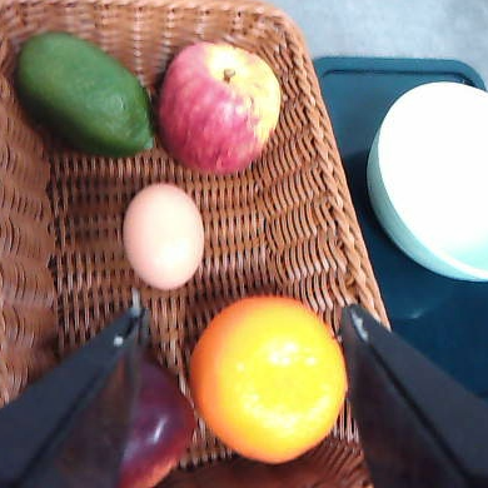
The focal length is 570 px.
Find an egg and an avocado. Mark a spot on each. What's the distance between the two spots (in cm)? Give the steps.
Egg: at (163, 224), depth ~ 29.9 cm
Avocado: at (76, 90), depth ~ 30.0 cm
Difference in the image plane ~ 8.4 cm
Depth difference = 30.0 - 29.9 = 0.1 cm
Distance = sqrt(difference in the image plane**2 + depth difference**2) = sqrt(8.4**2 + 0.1**2) = 8.4 cm
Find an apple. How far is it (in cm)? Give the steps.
Pixel: (222, 93)
Opposite edges: (201, 169), (236, 46)
Apparent span = sqrt((236 - 201)**2 + (169 - 46)**2) = 128 px
Physical span ~ 7.5 cm
Depth = focal length * physical span / apparent span = 570 * 7.5 / 128 = 33.4 cm
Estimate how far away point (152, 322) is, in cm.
31.7
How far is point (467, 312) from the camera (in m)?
0.39
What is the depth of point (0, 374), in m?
0.24
